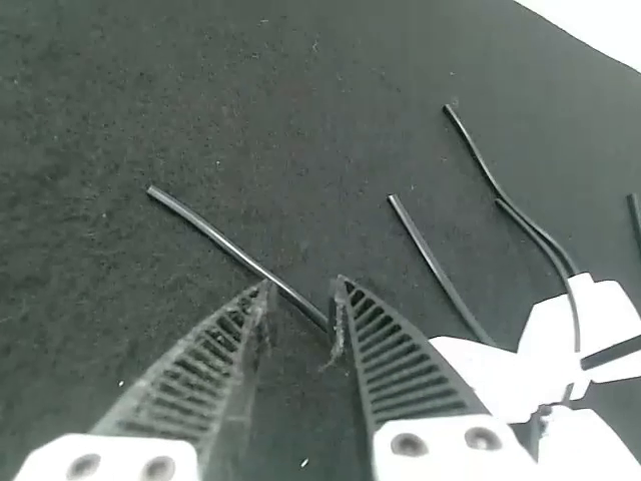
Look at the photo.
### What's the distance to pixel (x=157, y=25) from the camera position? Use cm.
22.1 cm from the camera.

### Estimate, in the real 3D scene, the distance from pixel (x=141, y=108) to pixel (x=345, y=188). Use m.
0.100 m or so.

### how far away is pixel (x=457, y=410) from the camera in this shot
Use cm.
The camera is 8.5 cm from pixel (x=457, y=410).

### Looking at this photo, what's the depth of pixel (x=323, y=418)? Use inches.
Its depth is about 7.0 in.

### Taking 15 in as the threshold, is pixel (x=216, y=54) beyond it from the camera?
no

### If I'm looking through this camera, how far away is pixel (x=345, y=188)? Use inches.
I'd estimate 8.9 in.

